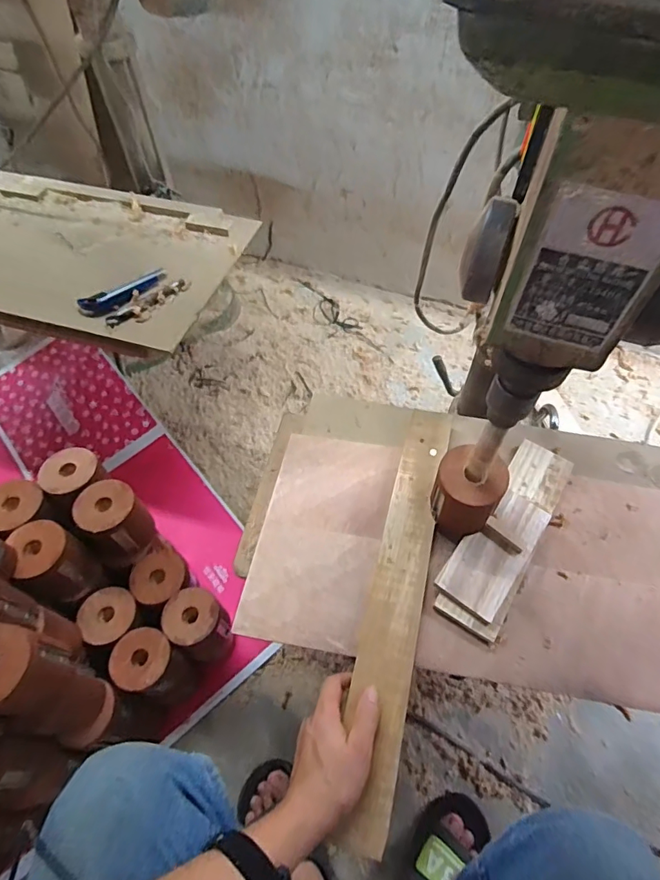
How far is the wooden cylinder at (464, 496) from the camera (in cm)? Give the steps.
Edge pixels: (458, 445), (458, 541)
Real size: about 11.5 cm
Apparent size = 541 - 445 = 96 px
Focal length: about 470 px
Distance = focal length * real size / apparent size = 470 * 11.5 / 96 = 56.3 cm
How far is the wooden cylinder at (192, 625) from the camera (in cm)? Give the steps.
Edge pixels: (197, 586), (198, 662)
Real size: about 12.1 cm
Apparent size = sqrt((198 - 197)^2 + (662 - 586)^2) = 76 px
Distance = focal length * real size / apparent size = 470 * 12.1 / 76 = 74.8 cm
